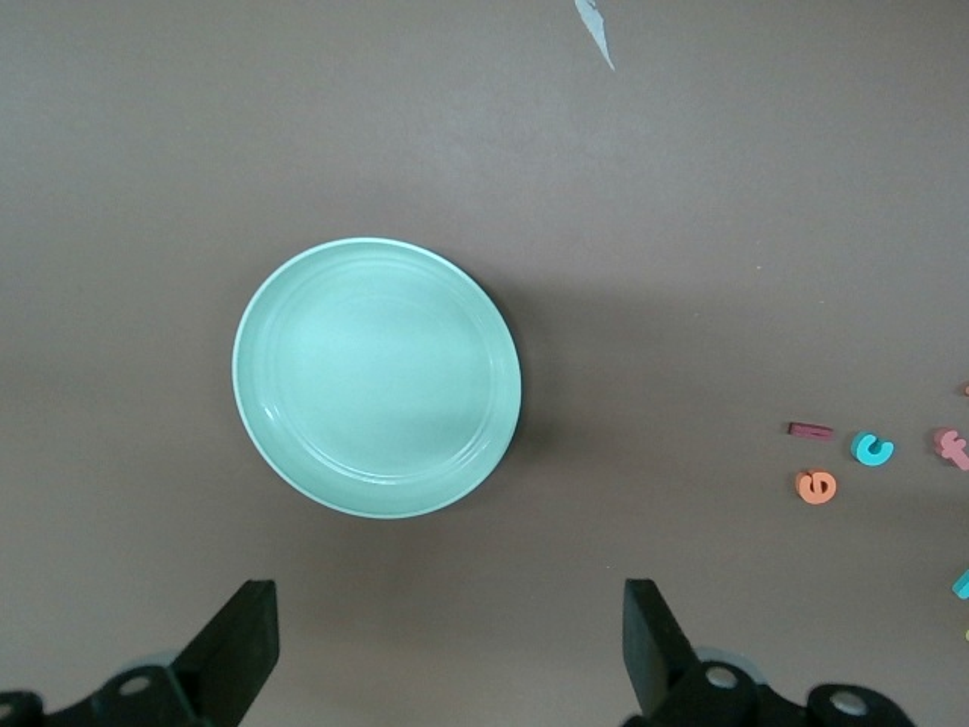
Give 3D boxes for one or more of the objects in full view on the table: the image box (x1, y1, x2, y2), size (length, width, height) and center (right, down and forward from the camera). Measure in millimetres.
1. turquoise plate: [233, 238, 521, 518], [193, 189, 20], [-74, 13, 409] mm

